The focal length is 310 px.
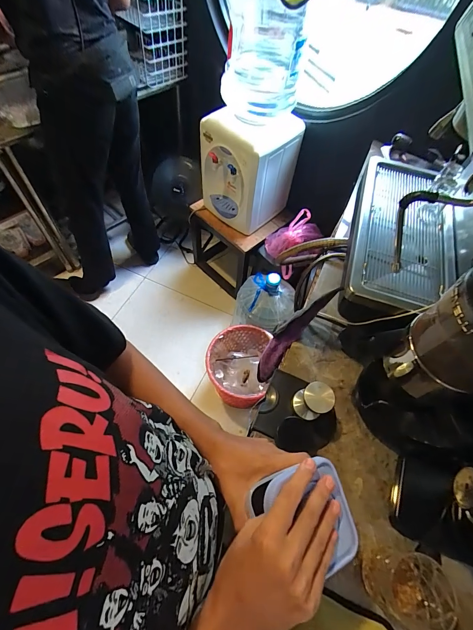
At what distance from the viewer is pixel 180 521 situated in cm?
25.9

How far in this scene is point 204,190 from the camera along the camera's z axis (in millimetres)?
1404

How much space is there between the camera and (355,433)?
22.52 inches

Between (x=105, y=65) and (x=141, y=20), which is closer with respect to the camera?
(x=105, y=65)

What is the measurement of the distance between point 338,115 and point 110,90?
2.590 feet

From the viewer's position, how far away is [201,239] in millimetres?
2017

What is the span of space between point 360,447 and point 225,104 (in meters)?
1.193

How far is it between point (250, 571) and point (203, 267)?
5.591 feet

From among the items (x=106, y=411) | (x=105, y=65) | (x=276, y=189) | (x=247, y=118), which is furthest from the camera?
(x=276, y=189)

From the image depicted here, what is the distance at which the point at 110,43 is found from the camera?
88.8 cm

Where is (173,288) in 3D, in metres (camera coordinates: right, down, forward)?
(-0.382, -0.160, 1.847)

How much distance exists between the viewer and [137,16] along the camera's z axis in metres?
1.147

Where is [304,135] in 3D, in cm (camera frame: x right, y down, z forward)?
(27.0, -71.0, 121.1)

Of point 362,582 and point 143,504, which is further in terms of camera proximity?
point 362,582

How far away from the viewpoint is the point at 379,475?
533 millimetres

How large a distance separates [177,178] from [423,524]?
176.0 centimetres

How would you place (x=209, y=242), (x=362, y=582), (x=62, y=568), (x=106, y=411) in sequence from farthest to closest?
(x=209, y=242)
(x=362, y=582)
(x=106, y=411)
(x=62, y=568)

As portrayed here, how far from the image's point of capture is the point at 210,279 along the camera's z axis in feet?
6.059

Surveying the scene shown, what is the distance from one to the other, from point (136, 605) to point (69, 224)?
174.2 centimetres

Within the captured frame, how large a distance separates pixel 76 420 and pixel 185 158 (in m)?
1.702

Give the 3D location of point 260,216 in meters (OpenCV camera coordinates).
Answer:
(0.114, -0.463, 1.443)

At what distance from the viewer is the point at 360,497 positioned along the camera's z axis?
1.683 feet

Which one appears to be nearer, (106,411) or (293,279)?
(106,411)
